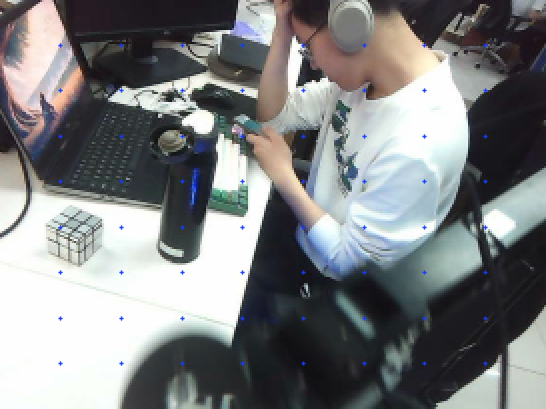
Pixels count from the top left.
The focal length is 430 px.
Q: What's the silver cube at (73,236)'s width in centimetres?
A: Approximately 8.9 cm
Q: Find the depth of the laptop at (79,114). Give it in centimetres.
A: Approximately 97.4 cm
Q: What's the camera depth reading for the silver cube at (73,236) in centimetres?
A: Approximately 64.1 cm
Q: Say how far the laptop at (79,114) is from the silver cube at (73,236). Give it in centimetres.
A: Approximately 44.6 cm
